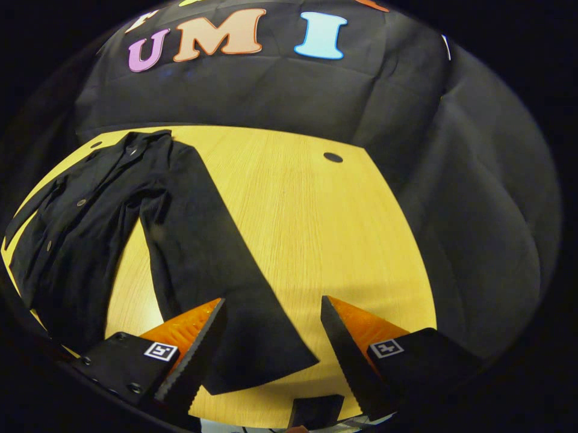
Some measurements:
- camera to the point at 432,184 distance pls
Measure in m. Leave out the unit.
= 0.588
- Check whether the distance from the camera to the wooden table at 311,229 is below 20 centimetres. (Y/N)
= N
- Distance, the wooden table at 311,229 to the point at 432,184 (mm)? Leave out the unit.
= 604
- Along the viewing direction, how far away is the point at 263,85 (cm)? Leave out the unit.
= 56.7
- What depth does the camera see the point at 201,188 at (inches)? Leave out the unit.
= 12.6
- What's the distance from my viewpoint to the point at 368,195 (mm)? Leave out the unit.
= 397
